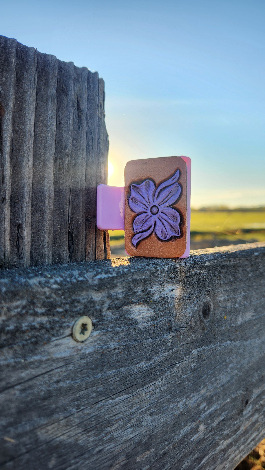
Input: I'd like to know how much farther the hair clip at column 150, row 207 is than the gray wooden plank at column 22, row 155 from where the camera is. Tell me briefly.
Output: by 2.3 centimeters
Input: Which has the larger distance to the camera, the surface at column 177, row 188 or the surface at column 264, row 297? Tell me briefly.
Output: It would be the surface at column 264, row 297.
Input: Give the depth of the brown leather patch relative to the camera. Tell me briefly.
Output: Its depth is about 16.0 centimeters.
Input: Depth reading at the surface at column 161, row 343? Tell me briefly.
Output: I'd estimate 13.7 centimeters.
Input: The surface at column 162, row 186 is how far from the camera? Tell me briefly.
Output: Roughly 15.9 centimeters from the viewpoint.
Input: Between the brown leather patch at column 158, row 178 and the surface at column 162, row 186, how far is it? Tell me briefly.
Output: It comes to 0.4 centimeters.
